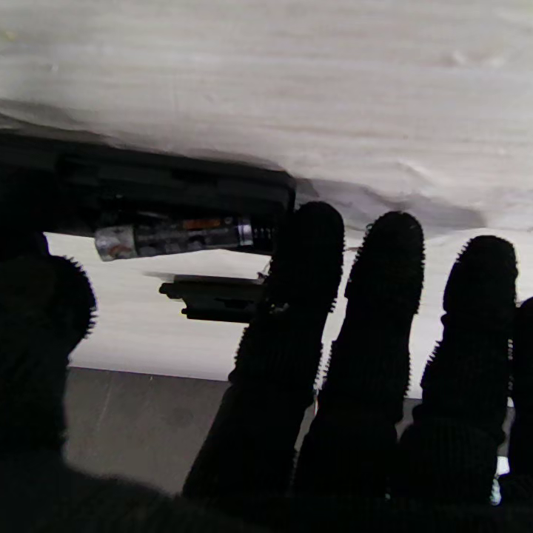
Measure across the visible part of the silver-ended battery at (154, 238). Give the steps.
Physical size: about 4.1 cm
Edges: (96, 245), (252, 229)
Size in pixels = sqrt((252 - 96)^2 + (245 - 229)^2) = 157 px
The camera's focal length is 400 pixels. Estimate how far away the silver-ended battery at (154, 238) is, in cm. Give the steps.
Depth = focal length * physical size / size in pixels = 400 * 4.1 / 157 = 10.4 cm
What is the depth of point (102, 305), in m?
0.220
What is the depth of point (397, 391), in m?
0.091
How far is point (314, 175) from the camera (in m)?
0.100
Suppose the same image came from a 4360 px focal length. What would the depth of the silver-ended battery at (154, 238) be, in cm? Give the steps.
Depth = focal length * physical size / size in pixels = 4360 * 4.1 / 157 = 113.9 cm
